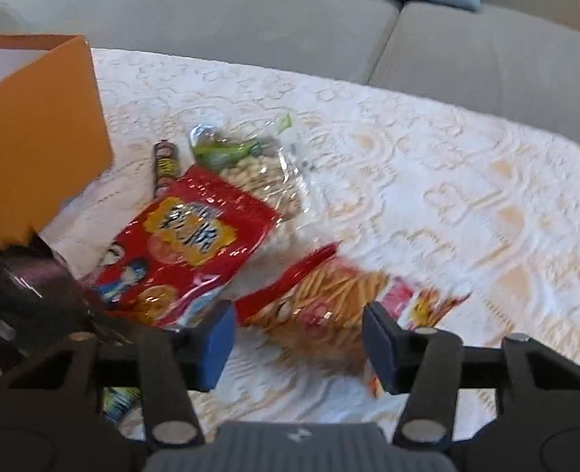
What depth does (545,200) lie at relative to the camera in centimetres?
32.1

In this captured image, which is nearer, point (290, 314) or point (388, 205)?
point (290, 314)

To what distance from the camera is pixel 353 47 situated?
581 mm

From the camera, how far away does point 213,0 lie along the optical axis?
27.70 inches

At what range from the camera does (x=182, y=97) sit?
16.90 inches

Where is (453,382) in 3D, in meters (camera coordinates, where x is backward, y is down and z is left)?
(-0.071, 0.027, -0.030)

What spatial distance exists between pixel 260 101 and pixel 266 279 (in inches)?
9.56

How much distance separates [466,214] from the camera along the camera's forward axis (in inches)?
12.09

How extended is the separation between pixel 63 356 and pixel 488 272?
0.262 metres

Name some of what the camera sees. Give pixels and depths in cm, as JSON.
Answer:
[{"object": "thin dark packet", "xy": [164, 167], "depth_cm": 30.3}, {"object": "grey sofa", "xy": [251, 20], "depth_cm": 62.3}, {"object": "yellow label", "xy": [189, 247], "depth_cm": 22.6}]

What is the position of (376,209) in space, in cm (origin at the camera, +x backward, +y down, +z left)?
(-30.9, -1.9, -6.4)

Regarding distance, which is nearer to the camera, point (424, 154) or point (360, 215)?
point (360, 215)

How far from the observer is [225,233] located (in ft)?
0.743

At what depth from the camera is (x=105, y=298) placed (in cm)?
22.0

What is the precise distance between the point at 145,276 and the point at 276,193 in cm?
9.4

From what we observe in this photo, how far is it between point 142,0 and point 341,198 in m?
0.707

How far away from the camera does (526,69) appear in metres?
0.521

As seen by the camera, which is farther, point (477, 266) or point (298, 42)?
point (298, 42)
